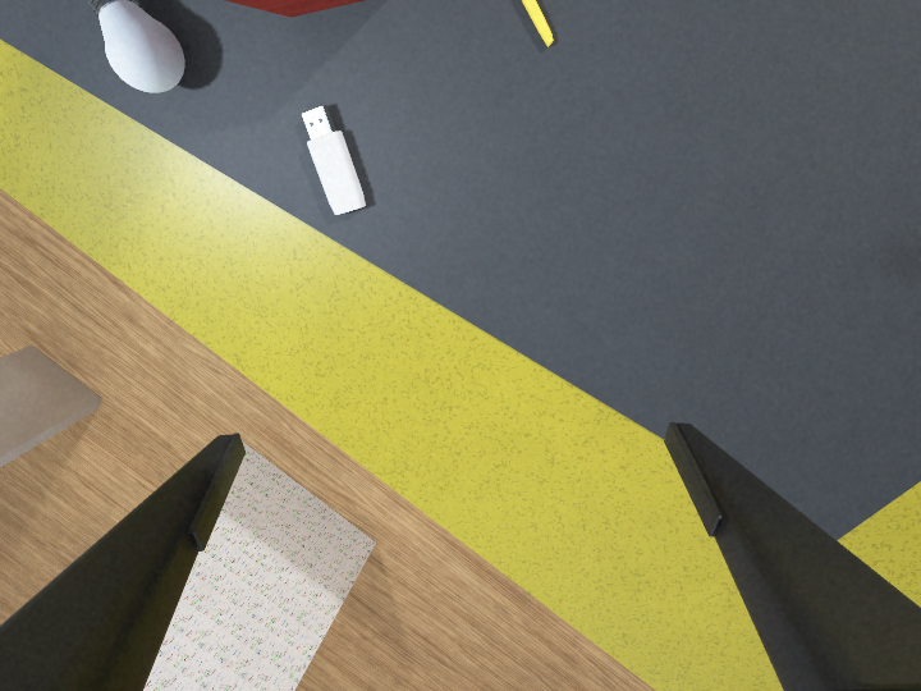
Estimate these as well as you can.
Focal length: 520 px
Relative to my gripper, is the USB stick at <333, 161> on the left or the right? Answer in JSON.
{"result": "left"}
Relative to my gripper, is the bulb at <140, 46> on the left or the right? Answer in JSON.
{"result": "left"}
Relative to my gripper, is the surface at <546, 188> on the left or the right? Answer in JSON.
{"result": "right"}
Relative to my gripper, is the surface at <590, 78> on the left or the right? Answer in JSON.
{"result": "right"}
Relative to my gripper, is the surface at <504, 135> on the left or the right? Answer in JSON.
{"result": "right"}
How far forward until the jaws are level with the surface at <590, 78>? Measure in centimeters. Answer in JSON.
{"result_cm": 15.5}
Still short of the surface at <504, 135> after the jaws advance 7.3 centimeters straight ahead? Answer in JSON.
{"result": true}
After a 40 centimeters push forward along its pointing axis, is the end effector still shy of the USB stick at <333, 161>? Answer in JSON.
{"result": false}
